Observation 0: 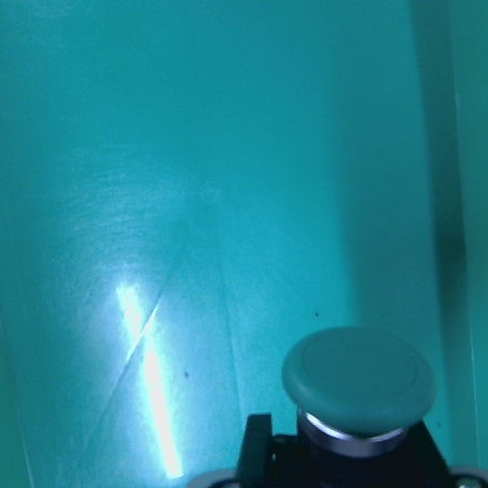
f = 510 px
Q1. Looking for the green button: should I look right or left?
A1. Right.

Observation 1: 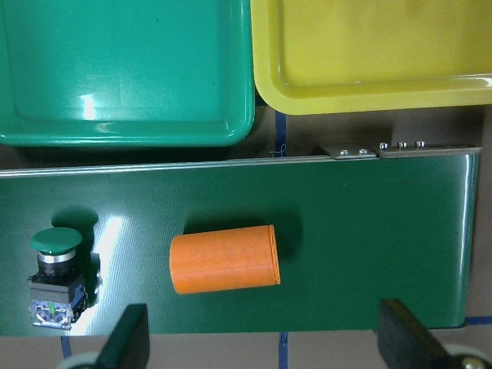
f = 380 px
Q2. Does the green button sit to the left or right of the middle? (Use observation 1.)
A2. Left.

